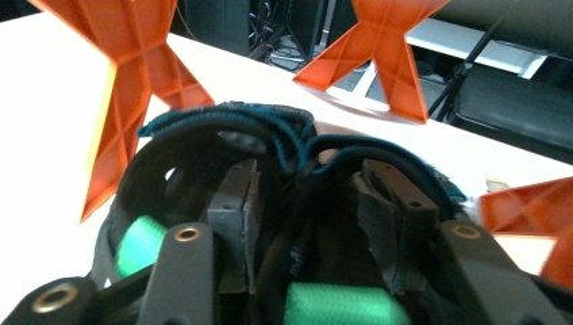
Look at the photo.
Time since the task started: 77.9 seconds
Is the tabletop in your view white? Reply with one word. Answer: Yes
If I'm looking through this camera, how far away is pixel [180, 205] in centimeters? Number only. Answer: 11.9
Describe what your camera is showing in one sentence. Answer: My dark gripper with green pads is up close to a black item with teal-blue edging on a white table, with orange plastic pieces standing around it.
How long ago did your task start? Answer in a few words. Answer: 77.9 seconds ago
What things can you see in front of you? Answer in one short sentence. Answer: I can see orange plastic pieces, a dark object with teal-blue edges, dark gripper fingers with green pads, and a white table.
Please determine whether the point at [284, 145] is closer to the camera than pixel [570, 111]. Answer: Yes
What's the spatial distance between pixel [368, 175] and the point at [284, 145] in centimeters? Number only. Answer: 3.7
Estimate depth: pixel [549, 213]. Use centimeters. Number only. Answer: 15.5
